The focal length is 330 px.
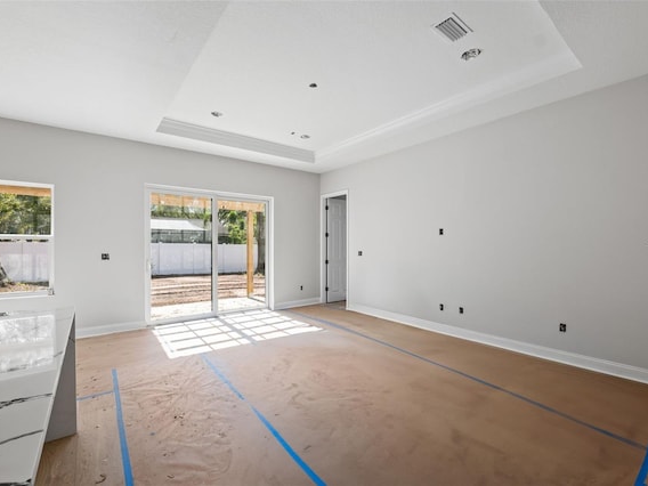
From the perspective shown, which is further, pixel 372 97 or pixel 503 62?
pixel 372 97

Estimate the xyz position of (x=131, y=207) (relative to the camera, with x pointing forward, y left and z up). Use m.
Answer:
(4.96, 2.95, 0.55)

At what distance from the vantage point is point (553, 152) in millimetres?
3783

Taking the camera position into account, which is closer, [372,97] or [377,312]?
[372,97]

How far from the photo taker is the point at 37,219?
14.1ft

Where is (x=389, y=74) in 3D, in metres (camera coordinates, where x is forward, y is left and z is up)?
(3.36, -0.67, 1.73)

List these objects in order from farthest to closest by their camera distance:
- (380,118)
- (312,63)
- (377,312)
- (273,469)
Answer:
(377,312), (380,118), (312,63), (273,469)

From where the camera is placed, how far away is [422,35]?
9.00 feet

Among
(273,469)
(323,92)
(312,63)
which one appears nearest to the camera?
(273,469)

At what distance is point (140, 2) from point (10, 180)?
342 cm

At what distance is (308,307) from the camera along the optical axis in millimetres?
6840

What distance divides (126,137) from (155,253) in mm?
1813

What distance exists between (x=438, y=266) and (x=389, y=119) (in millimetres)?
2280

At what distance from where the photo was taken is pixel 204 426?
244 centimetres

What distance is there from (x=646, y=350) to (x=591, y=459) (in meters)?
1.83

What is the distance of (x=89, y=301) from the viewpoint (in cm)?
460

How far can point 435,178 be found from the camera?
500cm

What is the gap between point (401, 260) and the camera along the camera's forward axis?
18.2 ft

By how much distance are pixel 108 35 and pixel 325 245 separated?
5318 mm

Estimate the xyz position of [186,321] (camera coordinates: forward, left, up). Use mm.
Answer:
(5525, 2346, -1334)

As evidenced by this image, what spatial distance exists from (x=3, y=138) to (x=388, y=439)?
18.0 feet

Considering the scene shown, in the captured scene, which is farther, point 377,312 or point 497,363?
point 377,312

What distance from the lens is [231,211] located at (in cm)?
616
